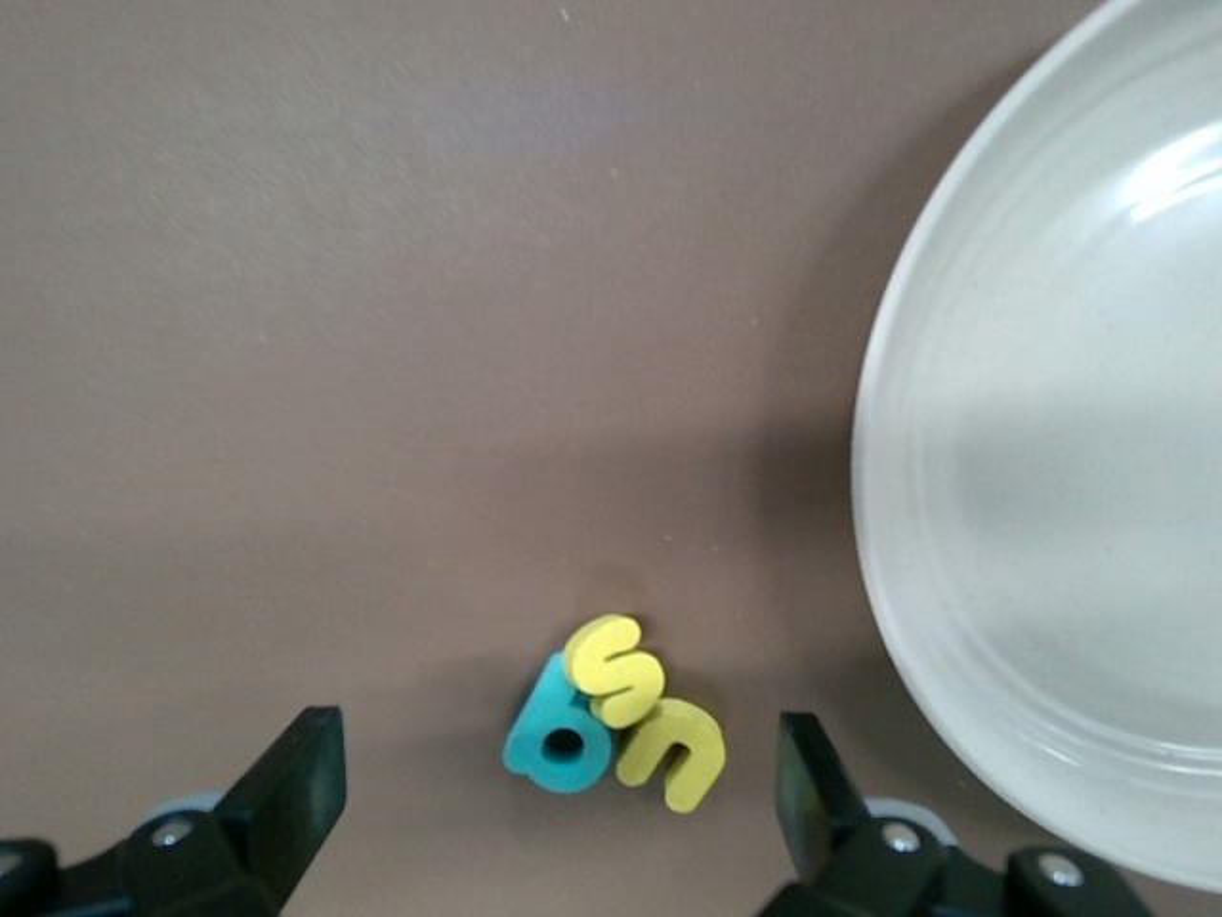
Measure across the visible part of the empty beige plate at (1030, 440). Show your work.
Real size ≈ 15.1 cm
Edge pixels: (1036, 63), (1036, 822)
Size in pixels = 822 - 63 = 759 px
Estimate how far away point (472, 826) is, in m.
0.195
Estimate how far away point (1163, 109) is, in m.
0.149
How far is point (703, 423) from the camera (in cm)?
17.2
